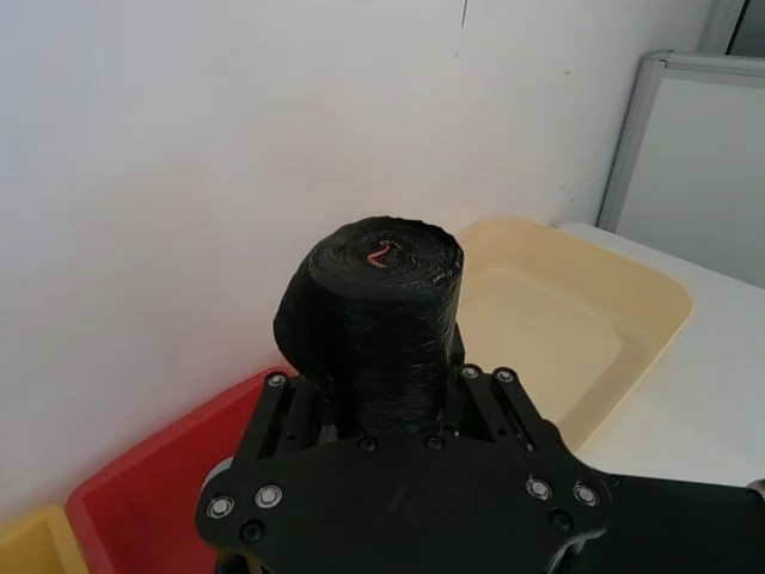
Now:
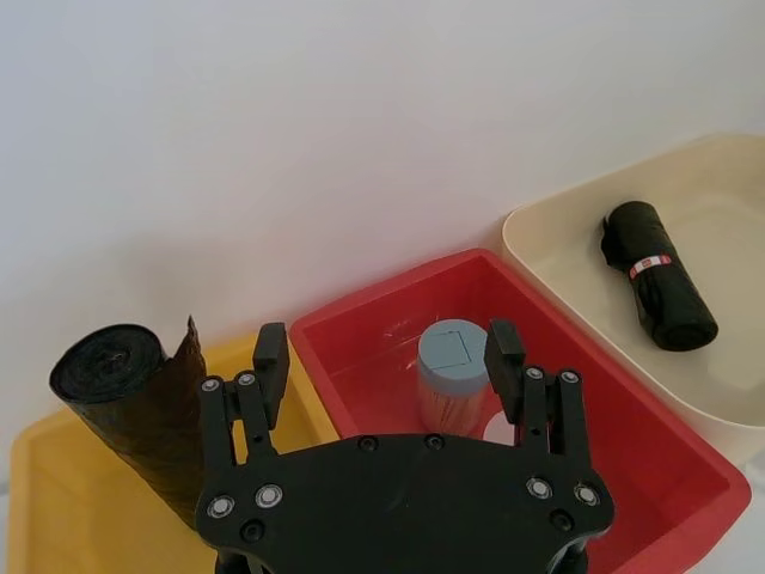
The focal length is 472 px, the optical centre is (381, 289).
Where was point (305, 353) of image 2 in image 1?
[79, 526]
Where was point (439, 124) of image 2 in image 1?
[203, 265]
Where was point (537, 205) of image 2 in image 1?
hidden
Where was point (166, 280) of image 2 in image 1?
out of view
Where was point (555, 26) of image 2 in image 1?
[303, 166]
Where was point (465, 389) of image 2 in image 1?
hidden
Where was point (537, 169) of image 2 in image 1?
hidden
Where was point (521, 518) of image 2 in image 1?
on the gripper
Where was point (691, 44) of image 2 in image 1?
[440, 161]
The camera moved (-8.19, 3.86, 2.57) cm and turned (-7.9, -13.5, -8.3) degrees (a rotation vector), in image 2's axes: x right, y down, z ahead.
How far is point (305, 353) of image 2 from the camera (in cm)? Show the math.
In image 1: (79, 526)
Lens distortion: small
Without the rotation = (79, 526) rotated by (7.9, 13.5, 8.3) degrees = (206, 398)
Shift in x = 206 - 305 = -99 px
Pixels from centre = 206 - 381 = -175 px
Depth = (focal length * move right - pixels from centre * move ahead) / shift = (472 * (-8.19) - (-175) * 2.57) / (-99) = (-3865.68 - (-449.75)) / (-99) = -3415.93 / (-99) = 34.5 cm
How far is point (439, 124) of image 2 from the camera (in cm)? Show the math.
In image 1: (203, 265)
Lens distortion: small
Without the rotation = (203, 265) rotated by (7.9, 13.5, 8.3) degrees = (329, 185)
Shift in x = 329 - 439 = -110 px
Pixels from centre = 329 - 381 = -52 px
Depth = (focal length * move right - pixels from centre * move ahead) / shift = (472 * (-8.19) - (-52) * 2.57) / (-110) = (-3865.68 - (-133.64)) / (-110) = -3732.04 / (-110) = 33.9 cm
